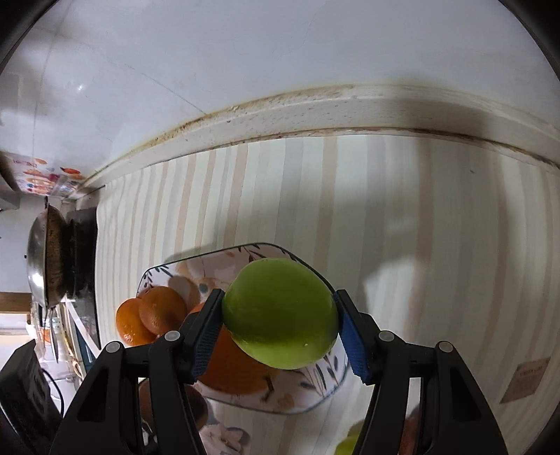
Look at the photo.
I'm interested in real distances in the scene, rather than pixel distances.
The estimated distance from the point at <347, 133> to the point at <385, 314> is 15.7 centimeters.
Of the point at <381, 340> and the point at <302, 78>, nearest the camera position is the point at <381, 340>.
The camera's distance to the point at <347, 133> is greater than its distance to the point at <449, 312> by 4.8 centimeters.
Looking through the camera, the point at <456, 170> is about 12.7 centimeters away.
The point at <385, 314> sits 14.7 centimeters from the camera.
